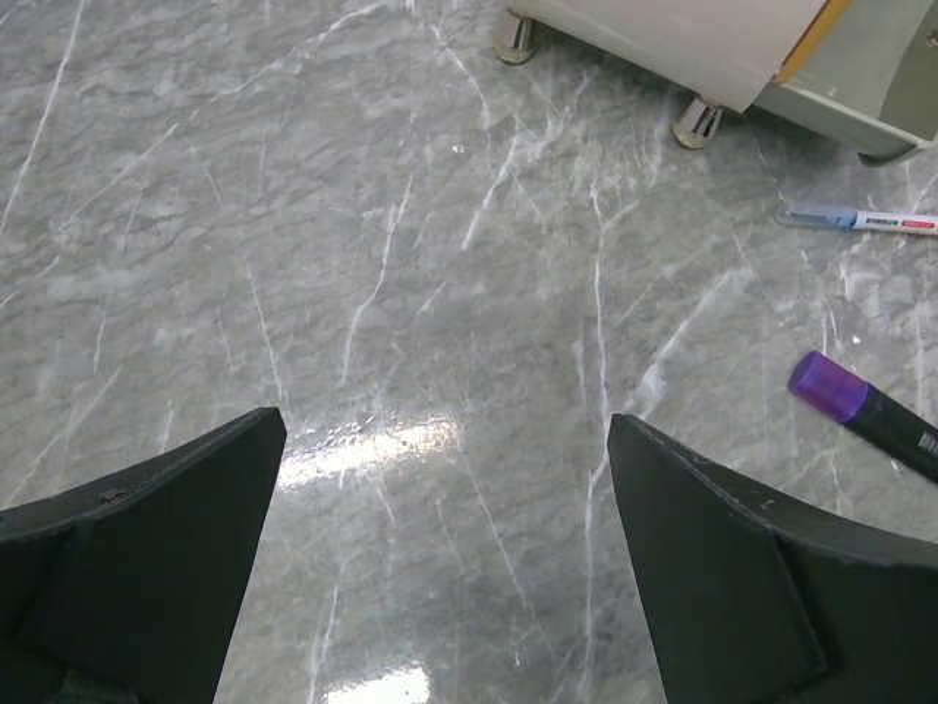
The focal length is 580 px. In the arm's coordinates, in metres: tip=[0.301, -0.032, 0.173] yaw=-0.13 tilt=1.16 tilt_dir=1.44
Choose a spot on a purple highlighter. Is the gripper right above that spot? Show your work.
Purple highlighter: at (847, 399)
Spot straight below the gripper: (455, 473)
Error right in the image ~ 0.206 m
Error up in the image ~ 0.039 m
Image right, in the arm's axes = (cos(yaw), sin(yaw)) = (cos(-0.13), sin(-0.13)) = (0.992, -0.130)
Image up, in the arm's axes = (-sin(yaw), cos(yaw)) = (0.130, 0.992)
Move = error right * image right + error up * image up = 0.206 * (0.992, -0.130) + 0.039 * (0.130, 0.992) = (0.209, 0.012) m
Target = tip + move = (0.301, -0.032) + (0.209, 0.012) = (0.510, -0.020) m
Length of the move = sqrt(0.209**2 + 0.012**2) = 0.209 m
Lined up (within 0.02 m)? 0.209 >= 0.02, so no
